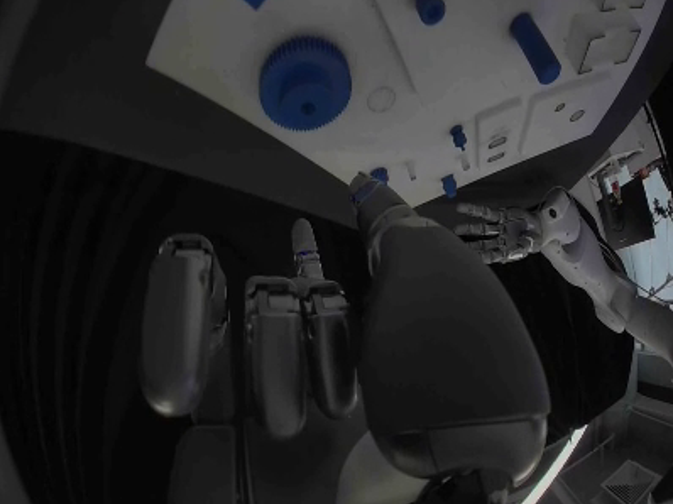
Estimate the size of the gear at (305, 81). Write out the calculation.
True span ≈ 5.2 cm
Endpoints: (305, 36), (305, 131)
Span in the image = 131 − 36 = 95 px
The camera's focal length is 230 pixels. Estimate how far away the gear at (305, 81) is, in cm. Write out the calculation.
Distance = focal length × true span ÷ span in the image = 230 × 5.2 ÷ 95 = 12.6 cm
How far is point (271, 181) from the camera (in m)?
0.23
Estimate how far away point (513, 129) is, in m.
0.21
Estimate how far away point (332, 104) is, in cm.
13.5
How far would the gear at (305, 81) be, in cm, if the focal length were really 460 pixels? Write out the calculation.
Distance = focal length × true span ÷ span in the image = 460 × 5.2 ÷ 95 = 25.2 cm
